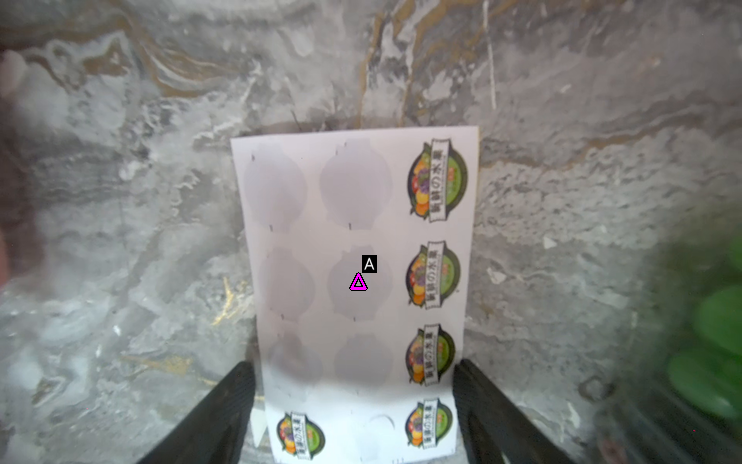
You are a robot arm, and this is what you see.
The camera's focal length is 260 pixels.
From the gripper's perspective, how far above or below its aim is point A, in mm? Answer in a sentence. The gripper-frame vertical offset from the gripper line to point A comes out to 34 mm up.
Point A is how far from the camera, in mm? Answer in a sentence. Along the camera's viewing axis, point A is 87 mm out.
